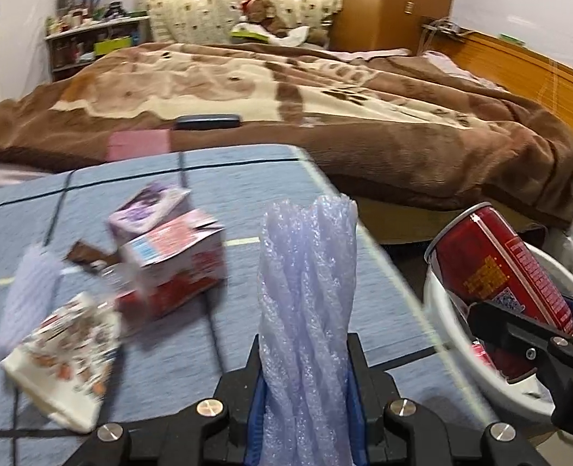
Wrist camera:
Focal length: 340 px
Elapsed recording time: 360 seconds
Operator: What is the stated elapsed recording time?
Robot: 360 seconds
Operator: I'm checking: the white trash bin at (451, 346) further than 7 inches from the camera?
Robot: yes
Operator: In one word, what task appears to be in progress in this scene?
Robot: Tidying
Operator: Pick the farther one: point (361, 211) or the red can at (499, 275). Use a full sentence.
Robot: Measured from the camera, the farther of point (361, 211) and the red can at (499, 275) is point (361, 211).
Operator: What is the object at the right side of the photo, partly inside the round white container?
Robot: It is a red can.
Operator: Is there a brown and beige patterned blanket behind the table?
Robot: Yes, a brown and beige patterned blanket is visible behind the table.
